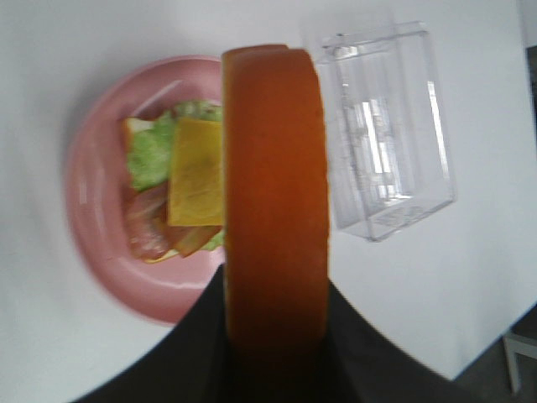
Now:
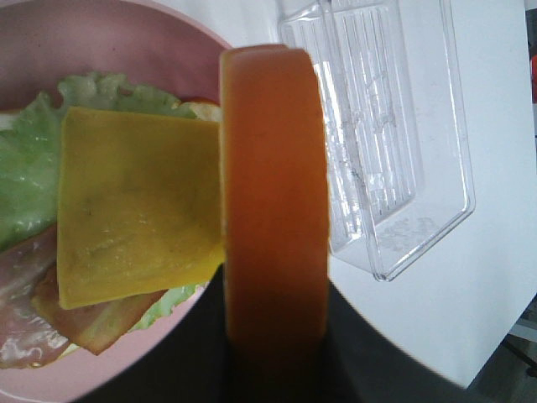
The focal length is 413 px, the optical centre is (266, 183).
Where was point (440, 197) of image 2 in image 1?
[430, 194]
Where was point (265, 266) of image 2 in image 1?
moved
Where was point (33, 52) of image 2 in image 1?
[161, 88]
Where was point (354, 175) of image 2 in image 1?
[351, 168]
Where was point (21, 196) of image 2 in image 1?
[153, 164]
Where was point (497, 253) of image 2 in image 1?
[495, 250]
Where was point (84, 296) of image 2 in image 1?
[182, 220]
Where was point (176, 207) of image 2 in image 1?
hidden
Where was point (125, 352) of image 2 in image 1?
[198, 266]
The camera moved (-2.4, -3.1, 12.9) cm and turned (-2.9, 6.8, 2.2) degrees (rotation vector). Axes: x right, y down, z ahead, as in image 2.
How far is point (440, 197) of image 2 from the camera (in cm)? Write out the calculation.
In image 1: (430, 194)
Lens distortion: small
Corrected for the turn = (430, 194) rotated by (2.9, -6.8, -2.2) degrees = (375, 168)
Shift in x = 375 − 440 = -65 px
Pixels from centre = 375 − 266 = 109 px
Depth = (focal length × move right − pixels from centre × move ahead) ÷ shift = (413 × (-2.4) − 109 × 12.9) ÷ (-65) = (-991.2 − 1406.1) ÷ (-65) = -2397.3 ÷ (-65) = 36.9 cm
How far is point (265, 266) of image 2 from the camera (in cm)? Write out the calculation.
In image 1: it moved, so can't triangulate
Depth ≈ 7.9 cm
